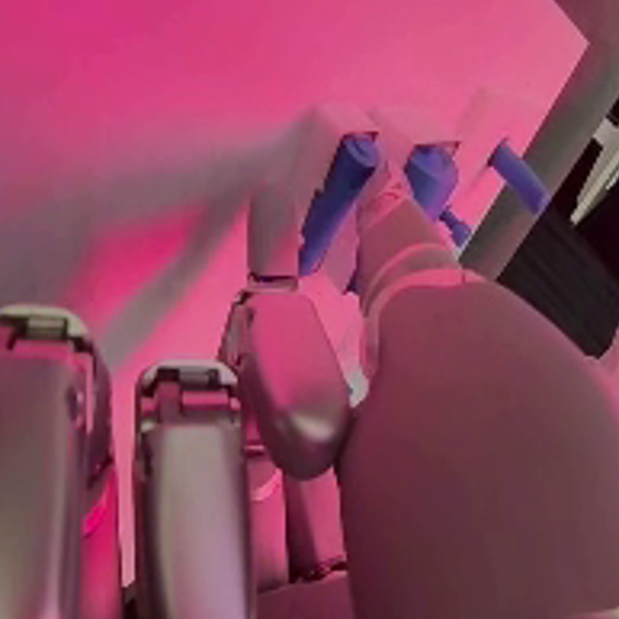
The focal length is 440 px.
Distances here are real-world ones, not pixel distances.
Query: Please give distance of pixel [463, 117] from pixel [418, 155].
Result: 69 millimetres
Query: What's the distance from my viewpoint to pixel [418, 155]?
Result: 146 millimetres
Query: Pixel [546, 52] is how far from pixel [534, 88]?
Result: 23 millimetres
